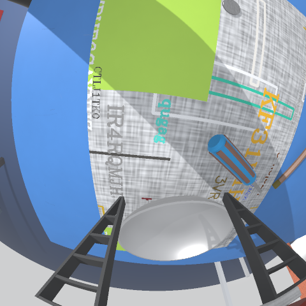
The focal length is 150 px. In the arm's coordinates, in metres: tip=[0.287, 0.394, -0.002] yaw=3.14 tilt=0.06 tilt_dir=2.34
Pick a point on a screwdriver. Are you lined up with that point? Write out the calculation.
Screwdriver: at (232, 160)
Spot straight below the gripper: (166, 155)
Error right in the image ~ 0.062 m
Error up in the image ~ 0.004 m
Image right, in the arm's axes = (cos(yaw), sin(yaw)) = (cos(3.14), sin(3.14)) = (-1.000, 0.002)
Image up, in the arm's axes = (-sin(yaw), cos(yaw)) = (-0.002, -1.000)
Move = error right * image right + error up * image up = 0.062 * (-1.000, 0.002) + 0.004 * (-0.002, -1.000) = (-0.062, -0.004) m
Target = tip + move = (0.287, 0.394) + (-0.062, -0.004) = (0.225, 0.390) m
Length of the move = sqrt((-0.062)**2 + (-0.004)**2) = 0.062 m
Lined up (within 0.02 m)? 0.062 >= 0.02, so no
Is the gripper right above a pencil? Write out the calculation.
Pencil: at (295, 163)
Spot straight below the gripper: (166, 155)
Error right in the image ~ 0.207 m
Error up in the image ~ -0.021 m
Image right, in the arm's axes = (cos(yaw), sin(yaw)) = (cos(3.14), sin(3.14)) = (-1.000, 0.002)
Image up, in the arm's axes = (-sin(yaw), cos(yaw)) = (-0.002, -1.000)
Move = error right * image right + error up * image up = 0.207 * (-1.000, 0.002) + (-0.021) * (-0.002, -1.000) = (-0.207, 0.021) m
Target = tip + move = (0.287, 0.394) + (-0.207, 0.021) = (0.080, 0.415) m
Length of the move = sqrt((-0.207)**2 + 0.021**2) = 0.208 m
Lined up (within 0.02 m)? 0.208 >= 0.02, so no
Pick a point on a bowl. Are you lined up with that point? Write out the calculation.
Bowl: at (175, 228)
Spot straight below the gripper: (166, 155)
Error right in the image ~ 0.013 m
Error up in the image ~ -0.126 m
Image right, in the arm's axes = (cos(yaw), sin(yaw)) = (cos(3.14), sin(3.14)) = (-1.000, 0.002)
Image up, in the arm's axes = (-sin(yaw), cos(yaw)) = (-0.002, -1.000)
Move = error right * image right + error up * image up = 0.013 * (-1.000, 0.002) + (-0.126) * (-0.002, -1.000) = (-0.013, 0.126) m
Target = tip + move = (0.287, 0.394) + (-0.013, 0.126) = (0.274, 0.520) m
Length of the move = sqrt((-0.013)**2 + 0.126**2) = 0.127 m
Lined up (within 0.02 m)? 0.127 >= 0.02, so no
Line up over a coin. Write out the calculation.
Coin: at (231, 7)
Spot straight below the gripper: (166, 155)
Error right in the image ~ 0.064 m
Error up in the image ~ 0.159 m
Image right, in the arm's axes = (cos(yaw), sin(yaw)) = (cos(3.14), sin(3.14)) = (-1.000, 0.002)
Image up, in the arm's axes = (-sin(yaw), cos(yaw)) = (-0.002, -1.000)
Move = error right * image right + error up * image up = 0.064 * (-1.000, 0.002) + 0.159 * (-0.002, -1.000) = (-0.064, -0.159) m
Target = tip + move = (0.287, 0.394) + (-0.064, -0.159) = (0.223, 0.235) m
Length of the move = sqrt((-0.064)**2 + (-0.159)**2) = 0.171 m
Lined up before moving (within 0.02 m)? 0.171 >= 0.02, so no
